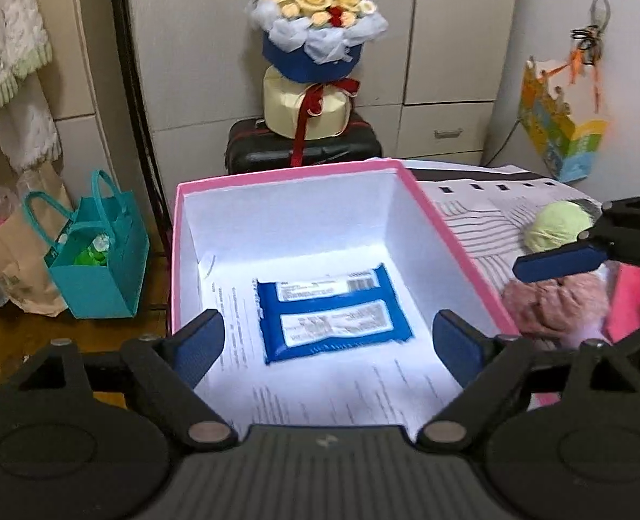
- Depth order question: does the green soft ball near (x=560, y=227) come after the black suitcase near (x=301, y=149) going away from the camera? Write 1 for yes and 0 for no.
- 0
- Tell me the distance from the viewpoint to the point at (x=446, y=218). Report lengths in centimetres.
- approx. 48.0 centimetres
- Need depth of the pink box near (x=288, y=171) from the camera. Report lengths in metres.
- approx. 0.345 metres
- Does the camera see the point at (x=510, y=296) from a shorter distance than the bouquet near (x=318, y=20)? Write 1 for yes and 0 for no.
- 1
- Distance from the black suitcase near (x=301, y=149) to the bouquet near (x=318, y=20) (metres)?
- approx. 0.288 metres
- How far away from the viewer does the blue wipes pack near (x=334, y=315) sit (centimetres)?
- approx. 34.6 centimetres
